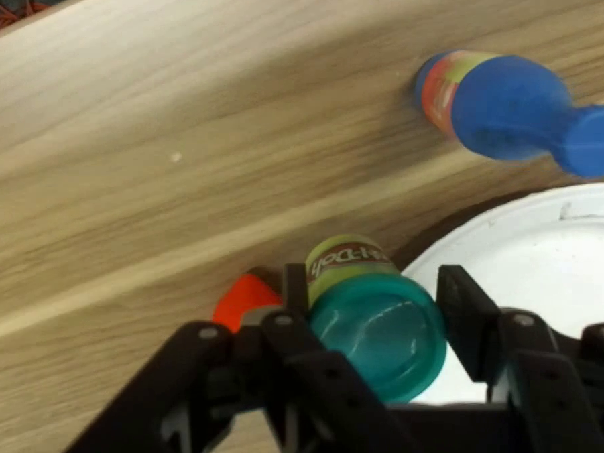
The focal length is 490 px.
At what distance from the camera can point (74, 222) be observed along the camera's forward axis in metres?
0.234

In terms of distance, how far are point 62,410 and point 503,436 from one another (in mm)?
266

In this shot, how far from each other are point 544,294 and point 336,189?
0.408 ft

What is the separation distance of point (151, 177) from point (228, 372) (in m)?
0.139

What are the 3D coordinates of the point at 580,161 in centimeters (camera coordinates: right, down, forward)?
(6.6, -1.5, 11.9)

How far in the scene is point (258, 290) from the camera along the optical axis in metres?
0.232

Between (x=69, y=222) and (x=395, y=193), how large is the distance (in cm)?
15.8

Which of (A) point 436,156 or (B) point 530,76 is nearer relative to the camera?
(B) point 530,76

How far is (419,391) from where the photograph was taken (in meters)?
0.165

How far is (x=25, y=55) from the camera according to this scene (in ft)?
0.668

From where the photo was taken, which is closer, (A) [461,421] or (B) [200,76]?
(A) [461,421]

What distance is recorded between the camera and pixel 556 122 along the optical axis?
12.3 centimetres

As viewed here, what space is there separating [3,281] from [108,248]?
59 mm

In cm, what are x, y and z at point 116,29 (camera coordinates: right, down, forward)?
(-7.7, -8.2, 20.2)

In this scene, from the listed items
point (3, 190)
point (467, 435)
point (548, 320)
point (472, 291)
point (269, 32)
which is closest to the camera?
point (467, 435)

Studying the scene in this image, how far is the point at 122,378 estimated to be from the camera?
0.272 meters

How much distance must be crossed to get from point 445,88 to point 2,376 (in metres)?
0.270

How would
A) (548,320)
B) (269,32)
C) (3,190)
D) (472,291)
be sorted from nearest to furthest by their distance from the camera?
(472,291) < (269,32) < (3,190) < (548,320)

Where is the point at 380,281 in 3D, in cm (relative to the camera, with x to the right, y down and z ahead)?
(2.5, 1.7, 15.7)

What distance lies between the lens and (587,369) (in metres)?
0.116

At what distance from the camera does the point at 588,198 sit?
0.715 feet

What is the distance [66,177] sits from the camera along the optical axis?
225 millimetres

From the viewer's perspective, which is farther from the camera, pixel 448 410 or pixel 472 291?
pixel 472 291
